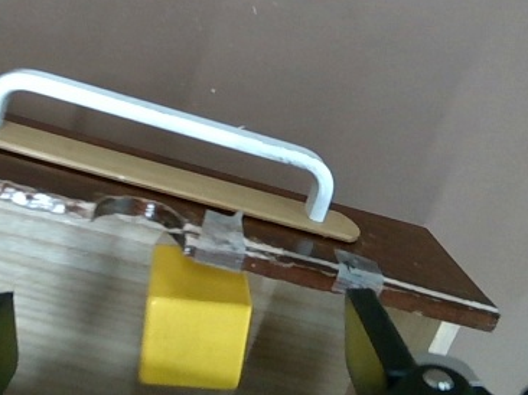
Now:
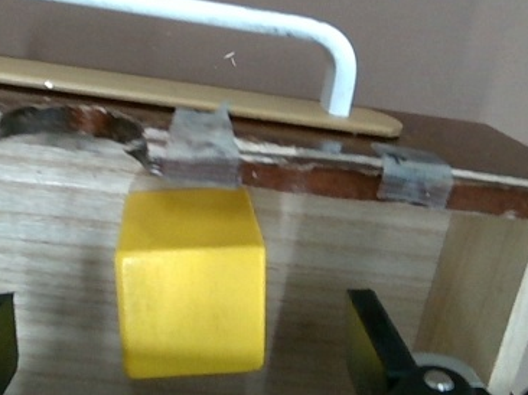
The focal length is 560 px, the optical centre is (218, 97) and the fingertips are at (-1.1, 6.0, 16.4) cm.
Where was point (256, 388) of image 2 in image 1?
out of view
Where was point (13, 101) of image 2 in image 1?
[100, 192]
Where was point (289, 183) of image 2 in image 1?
[274, 274]
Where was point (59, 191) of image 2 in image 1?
[105, 236]
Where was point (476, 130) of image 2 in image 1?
[416, 235]
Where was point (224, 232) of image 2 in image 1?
[225, 293]
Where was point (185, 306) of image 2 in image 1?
[190, 339]
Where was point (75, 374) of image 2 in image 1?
[92, 369]
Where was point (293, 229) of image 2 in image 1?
[272, 287]
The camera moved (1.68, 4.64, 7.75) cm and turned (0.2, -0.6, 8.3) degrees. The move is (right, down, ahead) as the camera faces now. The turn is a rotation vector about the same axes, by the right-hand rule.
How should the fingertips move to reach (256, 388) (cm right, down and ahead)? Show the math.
In image 1: out of view, so can't triangulate
Depth by eye ≈ 25.2 cm
Right of the camera = (x − centre x) × depth / focal length = (256 − 218) × 25.2 / 560 = 1.7 cm
Down from the camera = (y − centre y) × depth / focal length = (388 − 97) × 25.2 / 560 = 13.1 cm
From the fingertips = (right, down, depth) − fingertips = (1.7, 13.1, 25.2) − (-1.1, 6.0, 16.4) = (2.8, 7.1, 8.8) cm
Would closing now pinch that exact spot? no
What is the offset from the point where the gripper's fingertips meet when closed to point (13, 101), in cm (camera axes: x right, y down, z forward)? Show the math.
In image 1: (100, 192)
Lens distortion: small
With the camera's turn undone = (100, 192) rotated by (-0.2, 0.6, -8.3) degrees = (121, 209)
Disparity in x = 121 − 13 = 108 px
Pixels from centre = 121 − 218 = -97 px
Depth = (focal length × move right − pixels from centre × move ahead) / disparity = (560 × 1.68 − (-97) × 7.75) / 108 = (940.8 − (-751.75)) / 108 = 1692.55 / 108 = 15.7 cm
Right of the camera = (x − centre x) × depth / focal length = (13 − 218) × 15.7 / 560 = -5.7 cm
Down from the camera = (y − centre y) × depth / focal length = (101 − 97) × 15.7 / 560 = 0.1 cm
From the fingertips = (right, down, depth) − fingertips = (-5.7, 0.1, 15.7) − (-1.1, 6.0, 16.4) = (-4.6, -5.9, -0.7) cm
Would closing now pinch that exact spot? no
